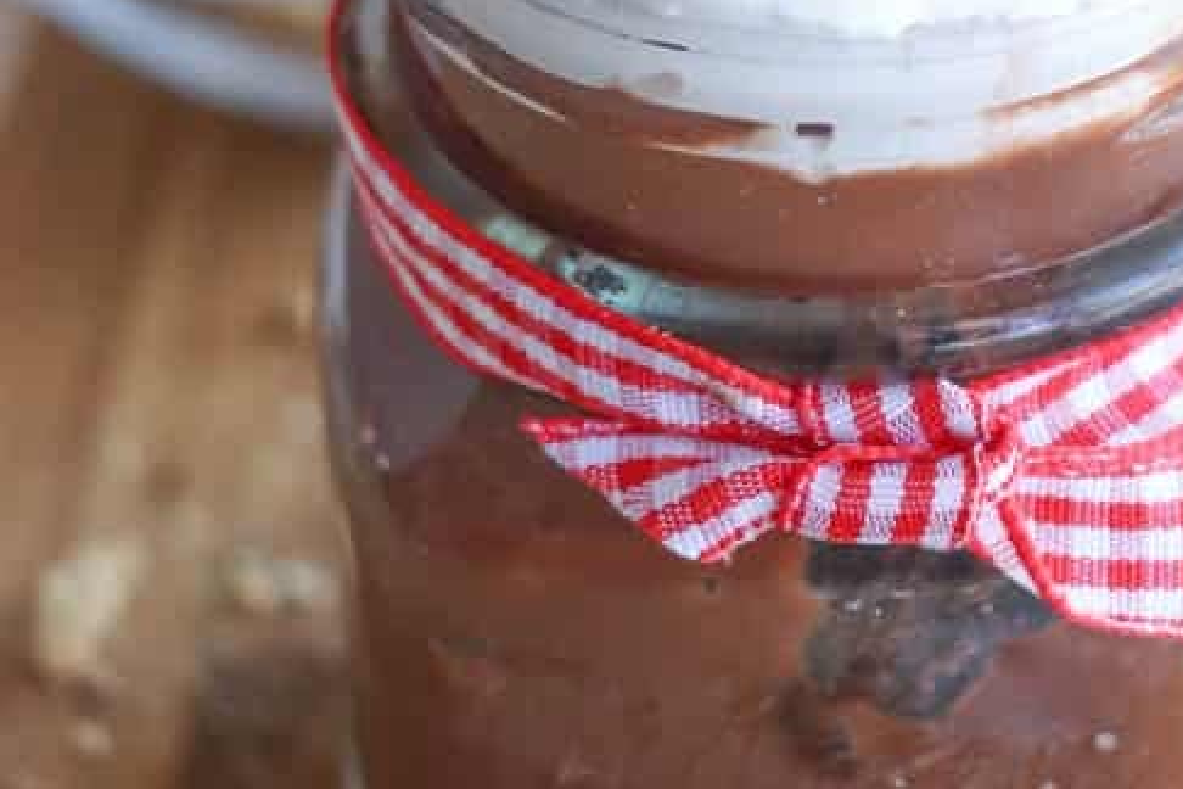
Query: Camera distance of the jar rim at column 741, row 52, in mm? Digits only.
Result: 292
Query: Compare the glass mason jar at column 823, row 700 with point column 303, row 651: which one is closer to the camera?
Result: glass mason jar at column 823, row 700
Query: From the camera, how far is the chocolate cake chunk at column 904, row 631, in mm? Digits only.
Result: 314
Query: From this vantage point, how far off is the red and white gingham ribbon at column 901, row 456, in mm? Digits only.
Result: 305
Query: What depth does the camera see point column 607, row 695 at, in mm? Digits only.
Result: 318
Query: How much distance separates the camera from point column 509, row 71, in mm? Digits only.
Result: 304
